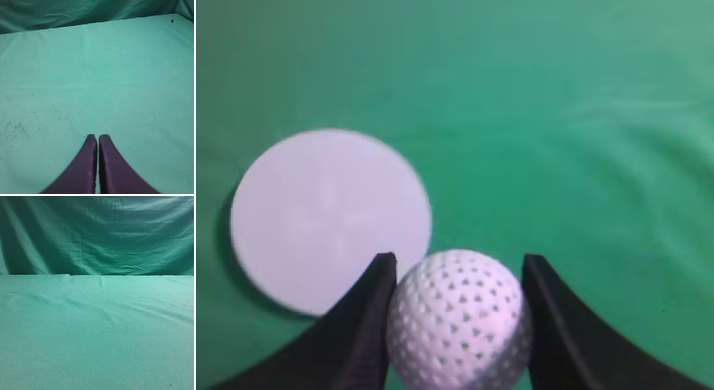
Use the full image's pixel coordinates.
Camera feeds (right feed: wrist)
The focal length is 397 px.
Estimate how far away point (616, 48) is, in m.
0.264
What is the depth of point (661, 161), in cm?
25.7
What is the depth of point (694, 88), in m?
0.259
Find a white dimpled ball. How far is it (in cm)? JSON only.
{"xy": [460, 322], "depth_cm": 9.4}
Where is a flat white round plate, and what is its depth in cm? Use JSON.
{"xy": [329, 217], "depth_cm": 25.9}
